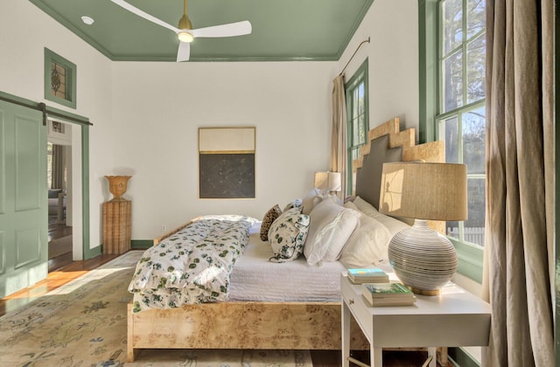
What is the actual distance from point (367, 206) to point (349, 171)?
5.53 feet

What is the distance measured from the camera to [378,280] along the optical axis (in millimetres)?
1388

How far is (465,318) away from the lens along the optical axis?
112 cm

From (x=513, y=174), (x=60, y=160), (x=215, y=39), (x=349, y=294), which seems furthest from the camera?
(x=60, y=160)

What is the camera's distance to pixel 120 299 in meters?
2.74

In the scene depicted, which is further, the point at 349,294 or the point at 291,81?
the point at 291,81

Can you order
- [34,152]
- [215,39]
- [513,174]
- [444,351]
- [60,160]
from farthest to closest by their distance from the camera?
[60,160] > [215,39] > [34,152] > [444,351] > [513,174]

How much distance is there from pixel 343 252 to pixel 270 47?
140 inches

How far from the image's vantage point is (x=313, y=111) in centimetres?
463

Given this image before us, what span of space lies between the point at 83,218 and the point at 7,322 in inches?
75.6

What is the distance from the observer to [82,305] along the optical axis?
8.55 feet

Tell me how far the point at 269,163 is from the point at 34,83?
3121 millimetres

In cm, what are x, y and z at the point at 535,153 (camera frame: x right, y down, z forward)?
(88, -10, 95)

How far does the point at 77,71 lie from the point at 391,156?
14.0 feet

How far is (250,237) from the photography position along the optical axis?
9.02ft

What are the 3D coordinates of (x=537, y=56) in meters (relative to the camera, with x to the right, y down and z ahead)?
(0.88, -0.43, 0.95)

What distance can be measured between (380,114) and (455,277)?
1.69m

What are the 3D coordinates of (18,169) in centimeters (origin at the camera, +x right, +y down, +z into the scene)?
(-279, -15, 298)

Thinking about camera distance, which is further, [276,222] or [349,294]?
[276,222]

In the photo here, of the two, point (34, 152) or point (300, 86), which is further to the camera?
point (300, 86)

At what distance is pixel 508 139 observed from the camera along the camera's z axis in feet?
3.45

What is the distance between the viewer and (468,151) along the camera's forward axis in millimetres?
1678

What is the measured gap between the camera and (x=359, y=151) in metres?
3.71
